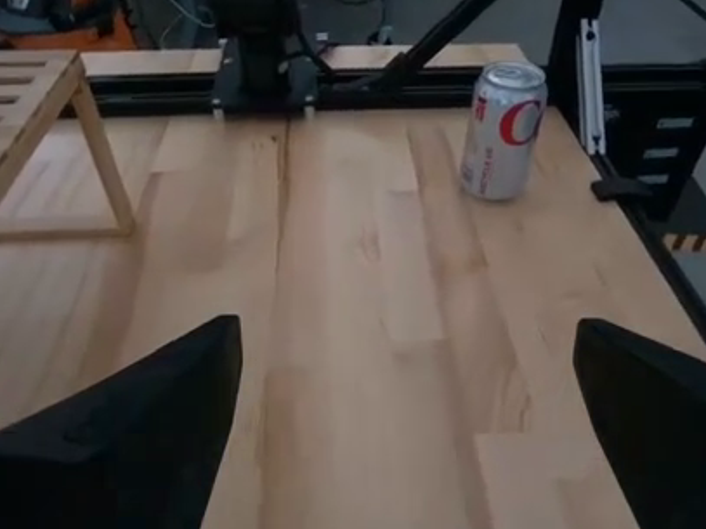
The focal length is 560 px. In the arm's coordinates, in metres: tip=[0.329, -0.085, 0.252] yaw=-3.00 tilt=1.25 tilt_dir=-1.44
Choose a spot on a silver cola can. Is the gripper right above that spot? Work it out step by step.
Silver cola can: at (509, 97)
Going straight down, the gripper lands: below the picture
Gap right in the picture ≈ 0.109 m
Gap up in the picture ≈ 0.388 m
Picture right, in the arm's axes = (cos(yaw), sin(yaw)) = (cos(-3.00), sin(-3.00)) = (-0.990, -0.141)
Picture up, in the arm's axes = (-sin(yaw), cos(yaw)) = (0.141, -0.990)
Move = gap right * picture right + gap up * picture up = 0.109 * (-0.990, -0.141) + 0.388 * (0.141, -0.990) = (-0.053, -0.399) m
Goal = tip + move = (0.329, -0.085) + (-0.053, -0.399) = (0.276, -0.484) m
Distance to move = sqrt((-0.053)^2 + (-0.399)^2) = 0.403 m
Lined up (within 0.02 m)? 0.403 >= 0.02, so no
